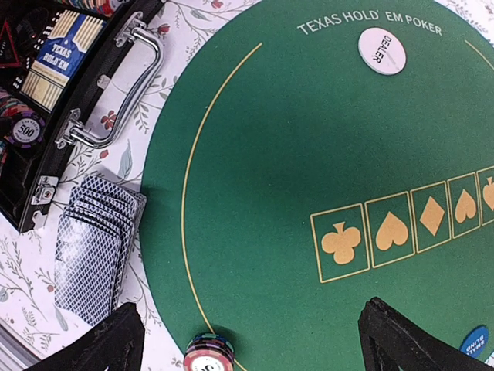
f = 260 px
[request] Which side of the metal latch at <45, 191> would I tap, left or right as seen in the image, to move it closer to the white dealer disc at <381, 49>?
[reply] left
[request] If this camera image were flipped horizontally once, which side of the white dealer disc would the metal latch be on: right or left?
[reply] right
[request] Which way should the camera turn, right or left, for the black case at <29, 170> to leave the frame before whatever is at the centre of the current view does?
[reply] right
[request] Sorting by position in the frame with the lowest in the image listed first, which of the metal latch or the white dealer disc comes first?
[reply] the metal latch
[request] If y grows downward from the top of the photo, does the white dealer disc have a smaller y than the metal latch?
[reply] yes
